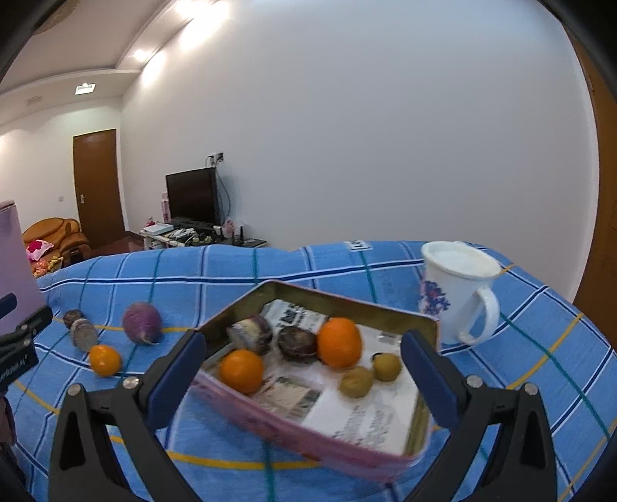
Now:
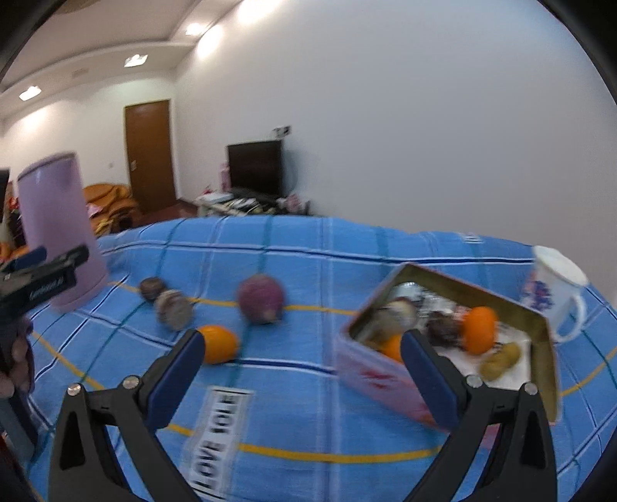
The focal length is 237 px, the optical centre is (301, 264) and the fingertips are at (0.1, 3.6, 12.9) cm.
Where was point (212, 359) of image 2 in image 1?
[100, 372]
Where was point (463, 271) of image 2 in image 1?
[342, 281]
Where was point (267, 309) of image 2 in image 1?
[141, 331]
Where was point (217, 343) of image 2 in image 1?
[103, 359]
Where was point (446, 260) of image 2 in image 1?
[325, 272]
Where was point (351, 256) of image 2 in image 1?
[224, 279]
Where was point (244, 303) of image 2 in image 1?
[126, 327]
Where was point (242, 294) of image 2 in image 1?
[124, 319]
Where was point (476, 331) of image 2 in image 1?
[328, 344]
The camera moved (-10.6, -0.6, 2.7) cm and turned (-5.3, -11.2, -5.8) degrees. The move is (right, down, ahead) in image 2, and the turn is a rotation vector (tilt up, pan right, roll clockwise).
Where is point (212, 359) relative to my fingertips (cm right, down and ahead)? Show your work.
Same point in image 1: (100, 372)
Lens distortion: too large to triangulate
Estimated depth ≈ 18.0 cm
Right of the camera ≈ -7.6 cm
Down from the camera ≈ 8.1 cm
From the fingertips = (right, down, depth) - fingertips = (-7.6, 8.1, 18.0) - (0.1, 3.6, 12.9) = (-7.7, 4.5, 5.1) cm
Between the fingers? no
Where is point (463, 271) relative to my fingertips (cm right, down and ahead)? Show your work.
Same point in image 1: (342, 281)
Lens distortion: too large to triangulate
Estimated depth ≈ 26.8 cm
Right of the camera ≈ 22.1 cm
Down from the camera ≈ 0.9 cm
From the fingertips = (right, down, depth) - fingertips = (22.1, 0.9, 26.8) - (0.1, 3.6, 12.9) = (22.0, -2.7, 13.9) cm
Between the fingers? no
